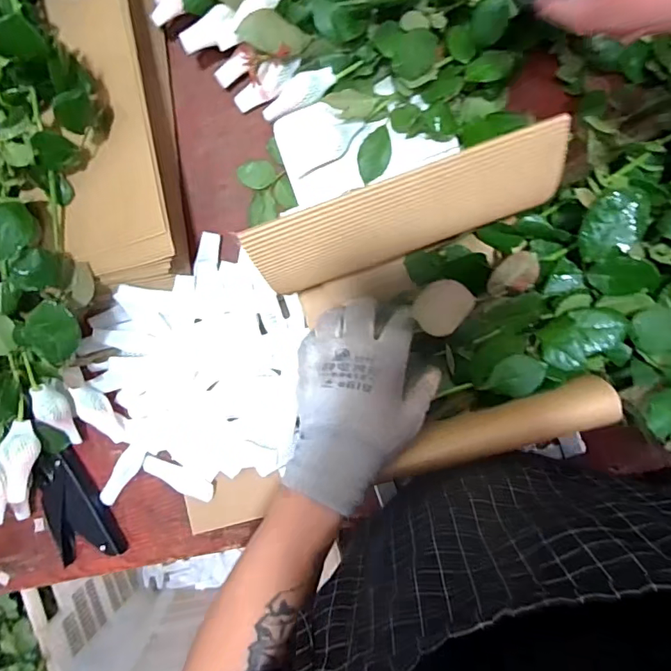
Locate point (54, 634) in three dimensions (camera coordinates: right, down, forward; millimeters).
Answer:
(-663, 707, 1174)

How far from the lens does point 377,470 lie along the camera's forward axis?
0.348 m

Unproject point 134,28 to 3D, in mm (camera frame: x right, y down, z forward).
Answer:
(-186, -284, 457)

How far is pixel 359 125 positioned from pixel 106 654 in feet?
4.615

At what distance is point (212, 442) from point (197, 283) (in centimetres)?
18.0

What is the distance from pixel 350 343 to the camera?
37.0cm

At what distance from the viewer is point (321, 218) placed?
319 millimetres

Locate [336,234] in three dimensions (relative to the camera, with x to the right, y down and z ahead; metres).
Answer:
(0.001, -0.067, 0.327)

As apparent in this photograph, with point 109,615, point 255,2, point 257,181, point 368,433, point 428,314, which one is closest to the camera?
point 368,433

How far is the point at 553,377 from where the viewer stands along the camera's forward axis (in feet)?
1.264

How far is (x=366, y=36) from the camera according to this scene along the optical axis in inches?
18.71

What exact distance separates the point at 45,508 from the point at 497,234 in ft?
1.903

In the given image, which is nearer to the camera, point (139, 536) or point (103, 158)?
point (103, 158)

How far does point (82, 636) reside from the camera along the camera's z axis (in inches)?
49.00

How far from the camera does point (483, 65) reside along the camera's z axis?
17.77 inches

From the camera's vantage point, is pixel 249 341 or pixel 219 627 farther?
pixel 249 341

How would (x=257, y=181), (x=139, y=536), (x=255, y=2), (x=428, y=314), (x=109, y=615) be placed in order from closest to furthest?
(x=428, y=314), (x=255, y=2), (x=257, y=181), (x=139, y=536), (x=109, y=615)

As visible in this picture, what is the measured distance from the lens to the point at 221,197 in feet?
1.811

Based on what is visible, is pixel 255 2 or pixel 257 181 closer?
pixel 255 2

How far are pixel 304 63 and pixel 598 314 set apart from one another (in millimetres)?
374

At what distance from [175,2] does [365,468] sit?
1.569ft

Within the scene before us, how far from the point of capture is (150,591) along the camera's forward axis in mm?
1495

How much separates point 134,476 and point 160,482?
31 millimetres
